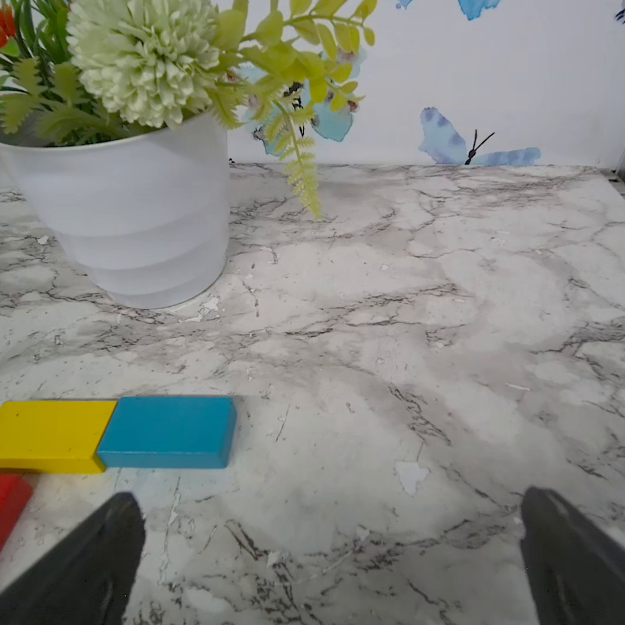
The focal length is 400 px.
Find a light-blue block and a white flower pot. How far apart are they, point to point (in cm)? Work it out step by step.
Light-blue block: at (165, 432), depth ≈ 19.2 cm
White flower pot: at (129, 201), depth ≈ 20.6 cm
Gap in the image plane ≈ 11.0 cm
Depth gap = 20.6 - 19.2 = 1.4 cm
Total distance = sqrt(gap in the image plane^2 + depth gap^2) = sqrt(11.0^2 + 1.4^2) = 11.1 cm
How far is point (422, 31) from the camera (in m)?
0.385
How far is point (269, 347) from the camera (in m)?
0.249
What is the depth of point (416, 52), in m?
0.395
